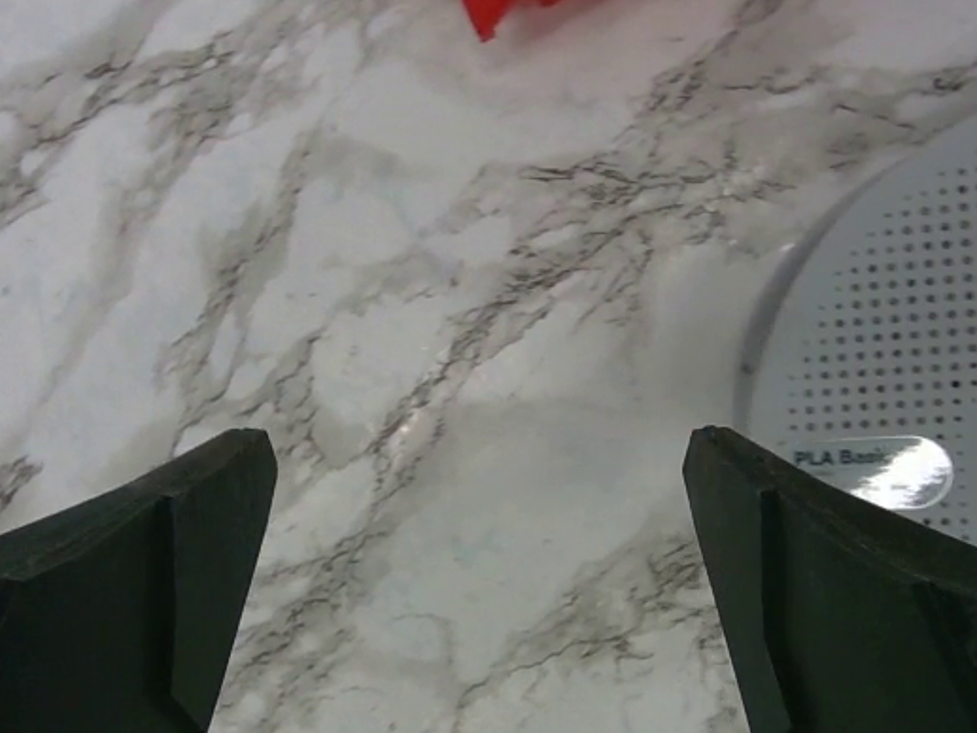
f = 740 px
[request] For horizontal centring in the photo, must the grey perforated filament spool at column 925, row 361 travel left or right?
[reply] left
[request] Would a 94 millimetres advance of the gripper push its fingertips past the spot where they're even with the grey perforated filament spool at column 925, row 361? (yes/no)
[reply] yes
